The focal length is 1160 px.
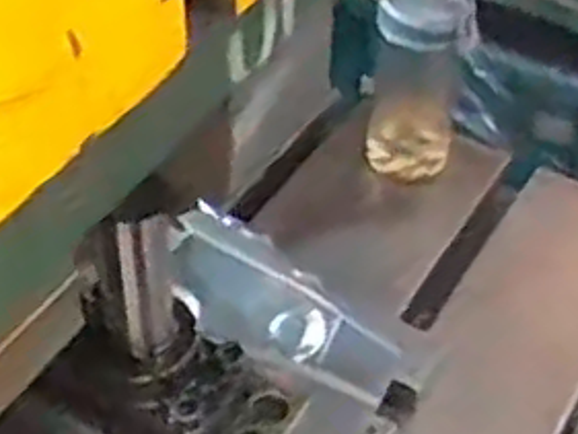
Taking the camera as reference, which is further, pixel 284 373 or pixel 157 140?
pixel 284 373

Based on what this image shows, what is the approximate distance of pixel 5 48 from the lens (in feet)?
0.743

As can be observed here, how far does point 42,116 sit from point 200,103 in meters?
0.103

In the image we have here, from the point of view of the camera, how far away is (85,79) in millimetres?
254

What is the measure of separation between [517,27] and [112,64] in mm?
1698

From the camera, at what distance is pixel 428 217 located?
94.8cm

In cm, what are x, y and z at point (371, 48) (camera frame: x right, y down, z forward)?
(6.3, -12.9, 87.5)

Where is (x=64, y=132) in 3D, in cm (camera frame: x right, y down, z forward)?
(-5.0, -1.9, 25.5)

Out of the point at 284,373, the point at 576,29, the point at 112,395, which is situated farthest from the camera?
the point at 576,29

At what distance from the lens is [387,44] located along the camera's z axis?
0.869 m

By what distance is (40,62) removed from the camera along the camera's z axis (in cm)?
23.8

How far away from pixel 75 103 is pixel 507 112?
5.715 ft

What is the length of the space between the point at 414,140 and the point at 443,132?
0.028 metres

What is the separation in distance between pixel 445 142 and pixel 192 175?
592 millimetres

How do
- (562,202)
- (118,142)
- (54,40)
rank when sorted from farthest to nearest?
(562,202) > (118,142) > (54,40)

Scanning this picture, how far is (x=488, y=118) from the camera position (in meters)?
1.953

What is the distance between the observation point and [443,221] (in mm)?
952

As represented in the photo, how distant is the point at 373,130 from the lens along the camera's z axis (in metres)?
0.934

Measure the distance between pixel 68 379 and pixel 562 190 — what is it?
1.603ft

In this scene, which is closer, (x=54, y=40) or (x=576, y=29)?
(x=54, y=40)

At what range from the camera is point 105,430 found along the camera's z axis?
0.554m

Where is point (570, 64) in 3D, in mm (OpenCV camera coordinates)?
(455, -246, 1853)

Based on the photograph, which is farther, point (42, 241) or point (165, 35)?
point (42, 241)
